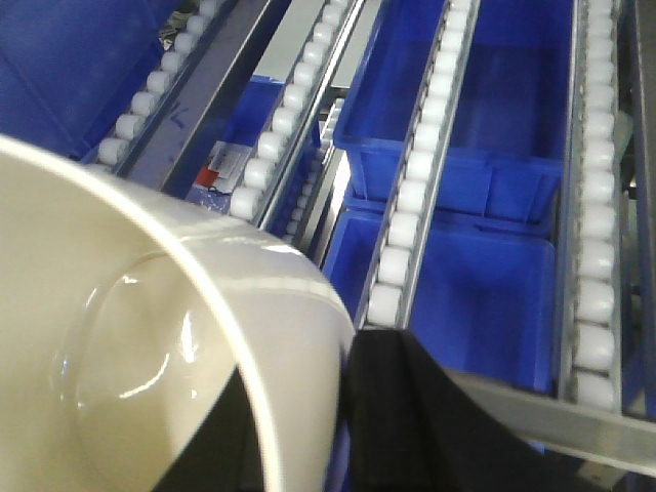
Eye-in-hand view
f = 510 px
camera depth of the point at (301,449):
80 mm
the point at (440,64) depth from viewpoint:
542 mm
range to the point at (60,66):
467 mm
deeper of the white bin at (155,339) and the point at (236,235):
the white bin at (155,339)
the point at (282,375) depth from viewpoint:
80 mm
